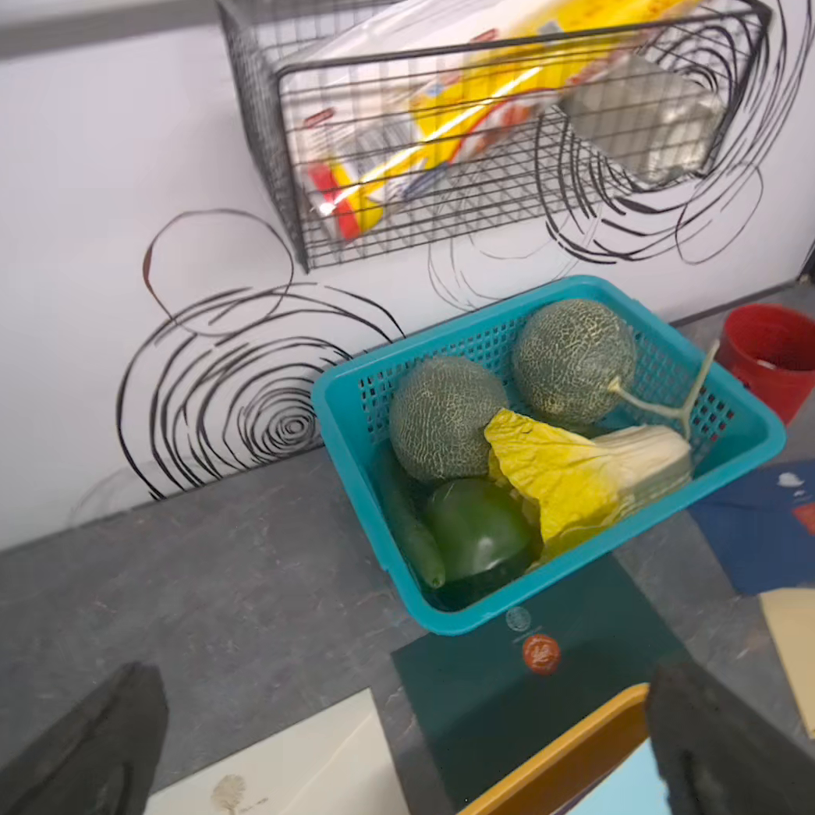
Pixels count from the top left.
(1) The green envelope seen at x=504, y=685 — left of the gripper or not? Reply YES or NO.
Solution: NO
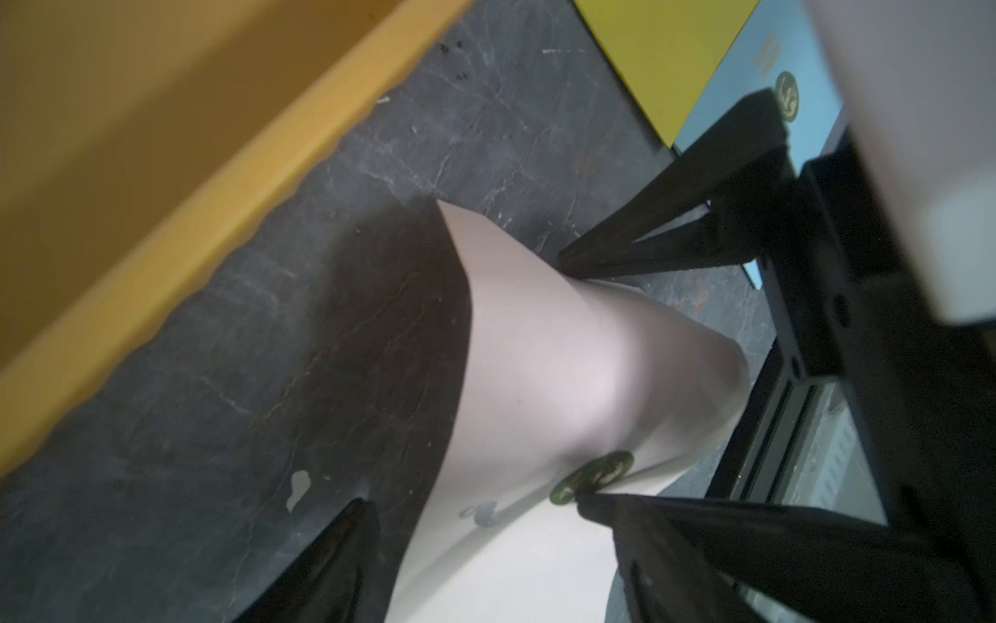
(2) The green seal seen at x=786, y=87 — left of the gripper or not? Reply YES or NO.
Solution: NO
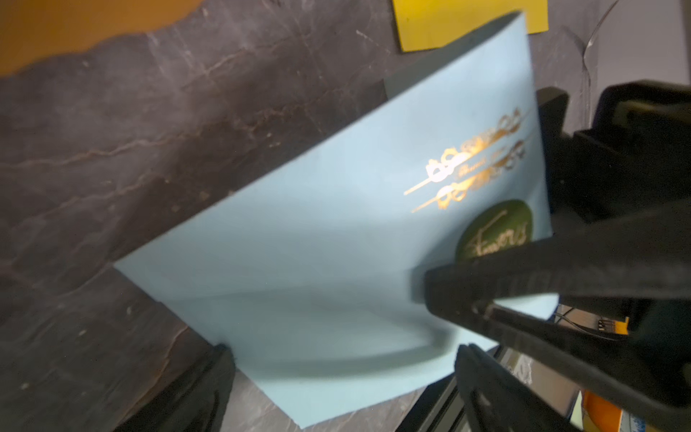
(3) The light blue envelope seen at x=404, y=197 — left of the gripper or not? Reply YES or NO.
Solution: NO
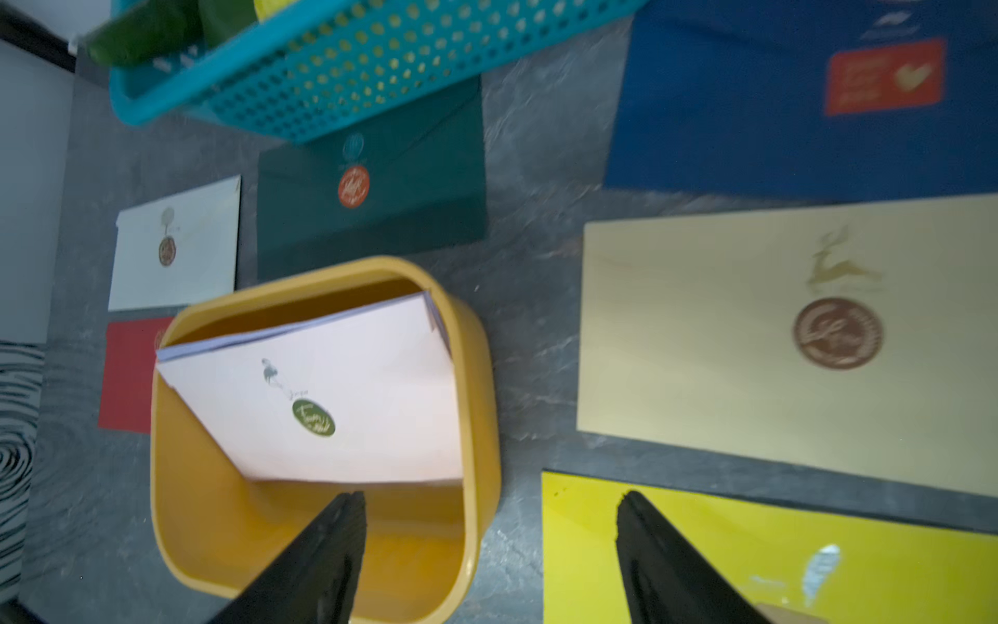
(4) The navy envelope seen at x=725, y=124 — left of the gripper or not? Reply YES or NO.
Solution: NO
